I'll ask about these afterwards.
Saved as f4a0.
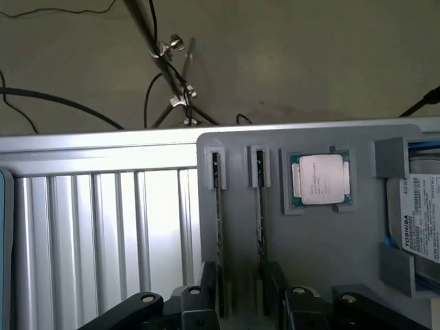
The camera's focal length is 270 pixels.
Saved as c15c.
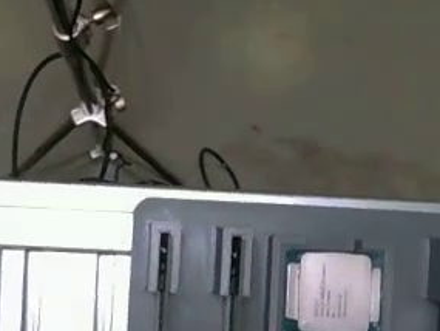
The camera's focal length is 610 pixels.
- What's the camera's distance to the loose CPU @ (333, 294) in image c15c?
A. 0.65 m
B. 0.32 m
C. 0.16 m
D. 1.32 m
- B.
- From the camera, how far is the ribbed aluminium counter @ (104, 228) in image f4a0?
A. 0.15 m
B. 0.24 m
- B.
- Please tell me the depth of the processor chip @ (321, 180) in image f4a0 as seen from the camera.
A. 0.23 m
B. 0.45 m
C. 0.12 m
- A.
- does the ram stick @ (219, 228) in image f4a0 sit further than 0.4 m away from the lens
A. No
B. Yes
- A.
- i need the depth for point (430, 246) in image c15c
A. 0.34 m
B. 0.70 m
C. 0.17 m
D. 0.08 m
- A.
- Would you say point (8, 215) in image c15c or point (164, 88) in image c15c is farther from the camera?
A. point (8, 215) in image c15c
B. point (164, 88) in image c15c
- B.
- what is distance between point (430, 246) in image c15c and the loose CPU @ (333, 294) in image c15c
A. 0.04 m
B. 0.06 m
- B.
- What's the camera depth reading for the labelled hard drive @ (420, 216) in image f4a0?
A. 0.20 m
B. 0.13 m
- A.
